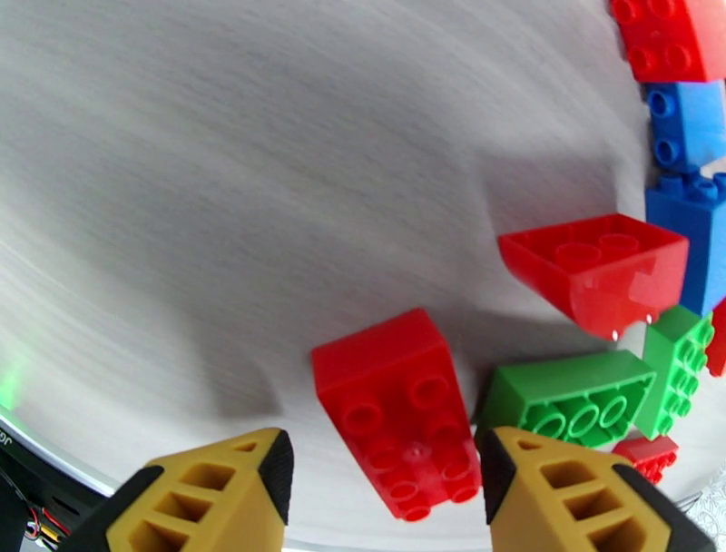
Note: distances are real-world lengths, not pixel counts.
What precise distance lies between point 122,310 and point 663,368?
0.632 ft

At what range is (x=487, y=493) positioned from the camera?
84 millimetres

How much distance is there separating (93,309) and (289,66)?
0.08 metres

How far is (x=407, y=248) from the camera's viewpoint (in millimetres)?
94

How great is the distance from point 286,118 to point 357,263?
0.04m

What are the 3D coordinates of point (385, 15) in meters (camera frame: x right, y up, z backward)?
(0.002, 0.059, -0.074)

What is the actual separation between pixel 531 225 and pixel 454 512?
0.12m

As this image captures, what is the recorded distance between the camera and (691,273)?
91 millimetres

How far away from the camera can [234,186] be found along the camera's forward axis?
80 mm

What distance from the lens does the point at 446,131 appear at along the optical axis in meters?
0.09

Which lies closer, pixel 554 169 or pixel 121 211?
pixel 121 211

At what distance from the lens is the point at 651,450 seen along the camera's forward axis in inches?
5.92

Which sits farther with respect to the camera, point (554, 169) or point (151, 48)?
point (554, 169)

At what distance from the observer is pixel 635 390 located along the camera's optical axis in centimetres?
11.0

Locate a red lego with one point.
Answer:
(399, 427)

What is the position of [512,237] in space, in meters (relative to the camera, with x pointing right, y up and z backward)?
(0.036, 0.008, -0.097)

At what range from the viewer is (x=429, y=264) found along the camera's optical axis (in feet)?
0.32
